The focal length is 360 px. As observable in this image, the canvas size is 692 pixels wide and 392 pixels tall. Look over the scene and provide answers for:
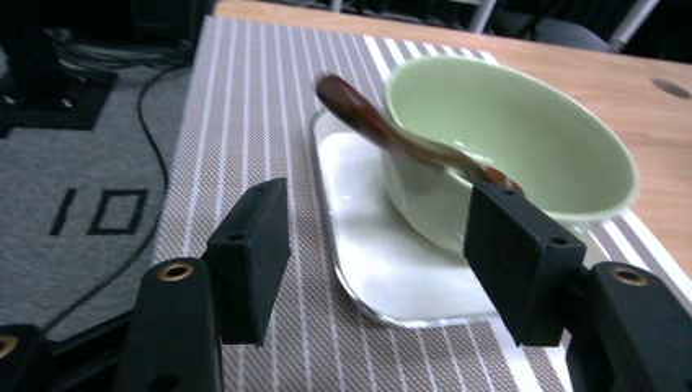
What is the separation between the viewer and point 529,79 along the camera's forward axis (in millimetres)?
207

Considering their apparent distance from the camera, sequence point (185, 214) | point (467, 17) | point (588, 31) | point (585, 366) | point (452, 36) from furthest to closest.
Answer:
1. point (467, 17)
2. point (588, 31)
3. point (452, 36)
4. point (185, 214)
5. point (585, 366)

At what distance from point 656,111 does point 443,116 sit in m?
0.329

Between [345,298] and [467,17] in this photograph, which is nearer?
[345,298]

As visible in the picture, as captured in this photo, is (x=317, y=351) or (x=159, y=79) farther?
(x=159, y=79)

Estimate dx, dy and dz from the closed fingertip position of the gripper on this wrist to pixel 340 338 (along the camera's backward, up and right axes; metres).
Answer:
(-0.040, -0.054, -0.012)

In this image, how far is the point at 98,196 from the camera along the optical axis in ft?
2.932

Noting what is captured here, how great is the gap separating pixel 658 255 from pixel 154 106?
1.299 meters

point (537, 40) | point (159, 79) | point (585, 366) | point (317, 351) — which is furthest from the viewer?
point (159, 79)

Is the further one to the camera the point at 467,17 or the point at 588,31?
the point at 467,17

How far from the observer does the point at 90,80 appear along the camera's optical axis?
46.63 inches

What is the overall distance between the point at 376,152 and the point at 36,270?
0.863 metres

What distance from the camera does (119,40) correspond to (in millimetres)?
1315

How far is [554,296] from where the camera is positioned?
0.248 feet

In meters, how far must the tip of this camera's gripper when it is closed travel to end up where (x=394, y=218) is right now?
0.089

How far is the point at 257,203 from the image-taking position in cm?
8.9

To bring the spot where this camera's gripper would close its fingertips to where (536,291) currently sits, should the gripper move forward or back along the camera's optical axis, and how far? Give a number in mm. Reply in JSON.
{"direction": "back", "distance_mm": 38}

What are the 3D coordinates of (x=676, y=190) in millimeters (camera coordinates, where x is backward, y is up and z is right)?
(-287, 5, 269)

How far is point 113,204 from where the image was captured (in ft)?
2.915

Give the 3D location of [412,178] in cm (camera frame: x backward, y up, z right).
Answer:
(-15.1, 0.8, 2.8)

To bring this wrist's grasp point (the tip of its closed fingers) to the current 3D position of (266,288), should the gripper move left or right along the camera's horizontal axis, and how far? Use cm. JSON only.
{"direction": "left", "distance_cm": 2.9}

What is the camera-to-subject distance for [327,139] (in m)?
0.237

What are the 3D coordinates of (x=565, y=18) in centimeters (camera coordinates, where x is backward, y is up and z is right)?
(-212.7, 107.7, 132.9)

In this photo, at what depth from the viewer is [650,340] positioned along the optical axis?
53mm

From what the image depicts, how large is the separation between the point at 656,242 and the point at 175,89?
1.365 m

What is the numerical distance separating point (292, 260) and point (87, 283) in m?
0.790

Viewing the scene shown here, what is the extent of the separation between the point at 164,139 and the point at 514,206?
1.170 m
